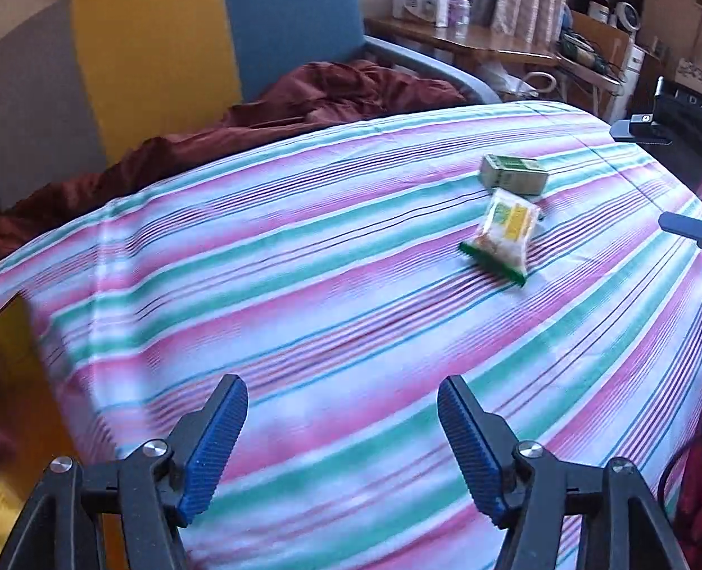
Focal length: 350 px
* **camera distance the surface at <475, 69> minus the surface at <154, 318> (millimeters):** 562
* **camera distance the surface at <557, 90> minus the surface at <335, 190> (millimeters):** 998
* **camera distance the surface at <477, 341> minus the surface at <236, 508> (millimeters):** 73
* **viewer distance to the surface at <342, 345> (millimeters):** 220
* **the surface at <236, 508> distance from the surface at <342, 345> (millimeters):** 120
